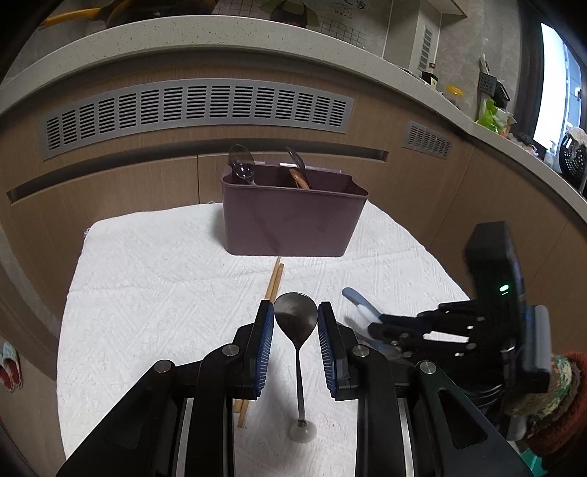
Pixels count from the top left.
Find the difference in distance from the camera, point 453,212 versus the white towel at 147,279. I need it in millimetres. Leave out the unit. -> 486
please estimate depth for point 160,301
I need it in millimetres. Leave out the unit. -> 215
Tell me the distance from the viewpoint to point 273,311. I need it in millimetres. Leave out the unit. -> 117
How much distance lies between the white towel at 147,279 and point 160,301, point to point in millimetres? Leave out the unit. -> 42
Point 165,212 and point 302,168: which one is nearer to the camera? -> point 302,168
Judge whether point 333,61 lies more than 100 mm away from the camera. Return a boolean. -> true
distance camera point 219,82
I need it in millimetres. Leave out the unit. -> 260
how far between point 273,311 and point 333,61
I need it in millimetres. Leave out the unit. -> 390
